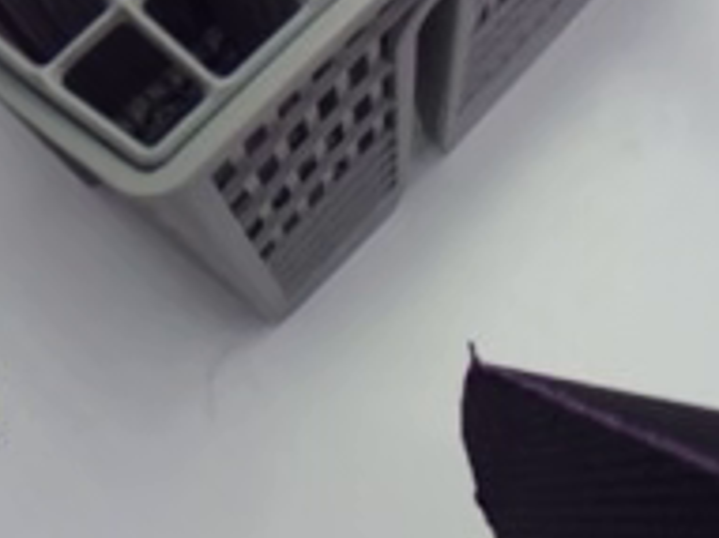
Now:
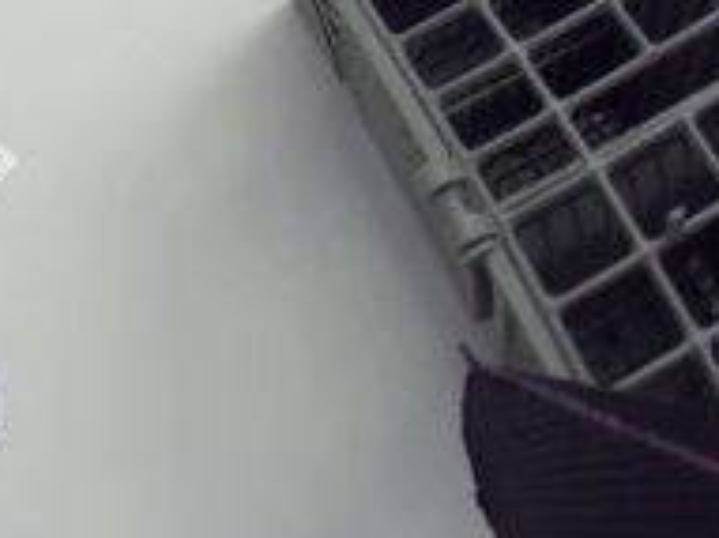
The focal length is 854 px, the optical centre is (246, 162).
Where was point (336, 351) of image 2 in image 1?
hidden
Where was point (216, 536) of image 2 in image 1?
[123, 336]
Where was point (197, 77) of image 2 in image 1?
out of view
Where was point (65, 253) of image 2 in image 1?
out of view
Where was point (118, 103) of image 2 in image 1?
out of view
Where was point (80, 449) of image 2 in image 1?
out of view
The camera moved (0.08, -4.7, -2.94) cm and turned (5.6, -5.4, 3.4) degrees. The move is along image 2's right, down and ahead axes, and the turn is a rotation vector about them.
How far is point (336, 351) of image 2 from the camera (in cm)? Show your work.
Same point in image 1: hidden, so can't triangulate
Depth by eye ≈ 26.1 cm
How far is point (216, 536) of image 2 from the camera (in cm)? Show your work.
Same point in image 1: (123, 336)
Lens distortion: too large to triangulate
Depth by eye ≈ 24.6 cm
